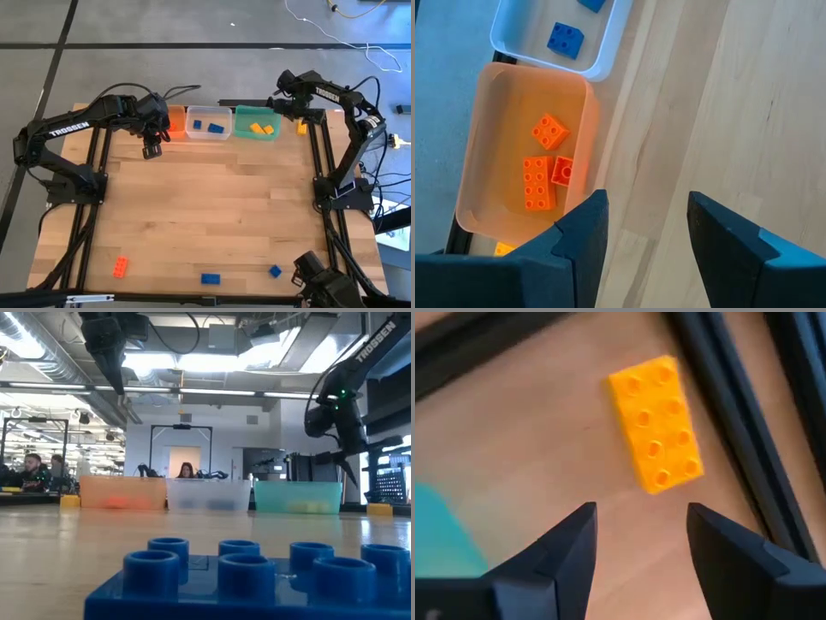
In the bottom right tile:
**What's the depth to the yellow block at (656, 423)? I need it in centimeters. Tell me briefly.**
The z-distance from the camera to the yellow block at (656, 423) is 14cm.

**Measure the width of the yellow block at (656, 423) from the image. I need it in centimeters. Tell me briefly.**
A grasp on the yellow block at (656, 423) requires a jaw opening of about 3cm.

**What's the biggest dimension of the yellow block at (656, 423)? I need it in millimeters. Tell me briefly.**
The true length of the yellow block at (656, 423), not its pixel size, is 63mm.

